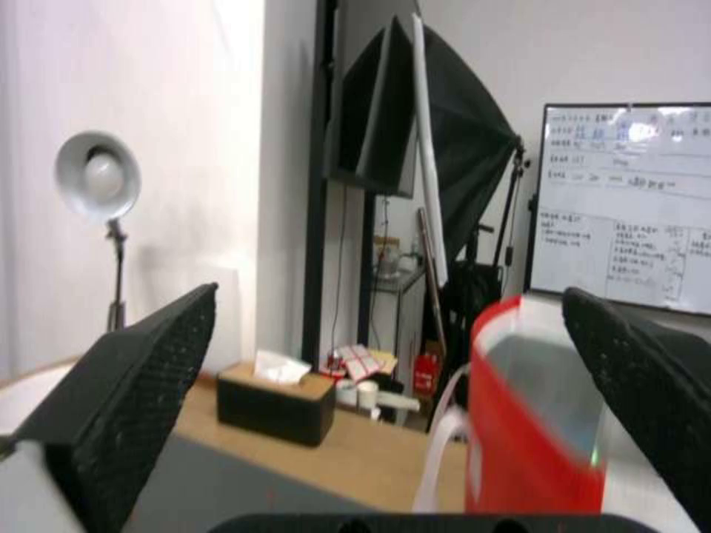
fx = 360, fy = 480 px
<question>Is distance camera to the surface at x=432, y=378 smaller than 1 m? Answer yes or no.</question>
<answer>No.</answer>
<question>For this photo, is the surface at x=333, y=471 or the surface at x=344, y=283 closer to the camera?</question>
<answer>The surface at x=333, y=471.</answer>
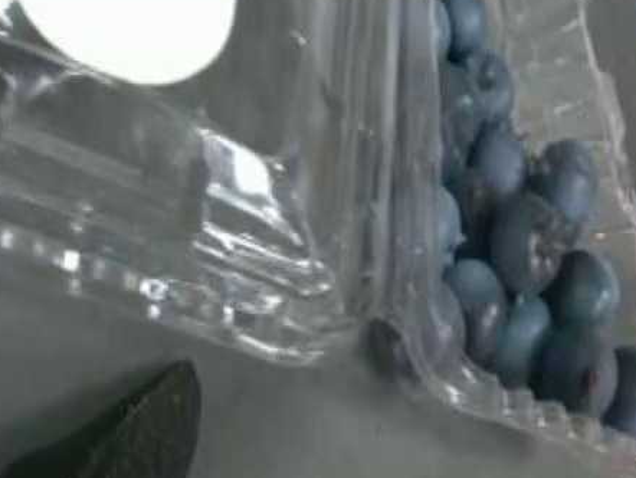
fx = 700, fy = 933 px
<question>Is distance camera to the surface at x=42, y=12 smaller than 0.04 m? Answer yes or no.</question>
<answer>No.</answer>
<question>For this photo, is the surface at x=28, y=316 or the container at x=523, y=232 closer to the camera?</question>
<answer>The surface at x=28, y=316.</answer>
